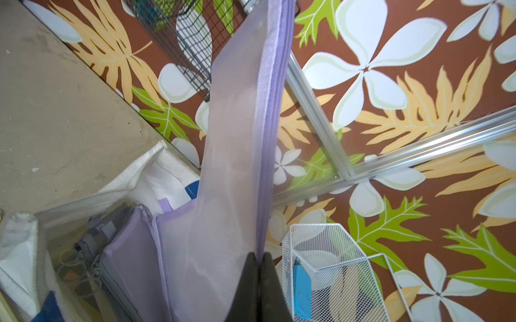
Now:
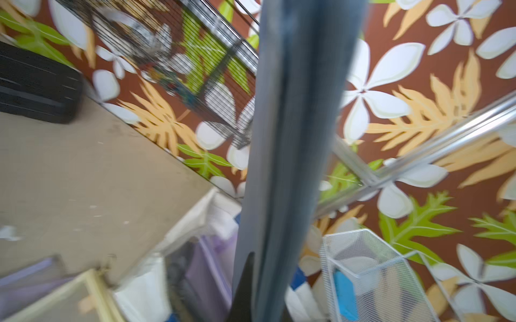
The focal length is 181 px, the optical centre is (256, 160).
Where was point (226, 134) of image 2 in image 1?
[197, 87]
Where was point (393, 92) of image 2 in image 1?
[396, 79]
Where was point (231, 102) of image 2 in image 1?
[207, 41]
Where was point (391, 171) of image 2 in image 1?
[370, 168]
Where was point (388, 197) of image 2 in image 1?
[361, 195]
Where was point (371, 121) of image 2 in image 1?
[364, 108]
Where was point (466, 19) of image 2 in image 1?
[499, 6]
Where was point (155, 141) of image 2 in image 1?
[102, 76]
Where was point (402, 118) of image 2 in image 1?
[396, 112]
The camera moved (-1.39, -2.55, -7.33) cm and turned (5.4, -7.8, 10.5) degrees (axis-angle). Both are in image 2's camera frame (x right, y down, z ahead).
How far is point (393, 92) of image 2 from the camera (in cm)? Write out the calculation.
Match in image 1: (396, 79)
Lens distortion: small, but non-square pixels can throw off triangulation
Estimated depth ~ 39.4 cm
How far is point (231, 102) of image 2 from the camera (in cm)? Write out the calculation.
Match in image 1: (207, 41)
Lens distortion: small, but non-square pixels can throw off triangulation
Estimated depth ~ 46.8 cm
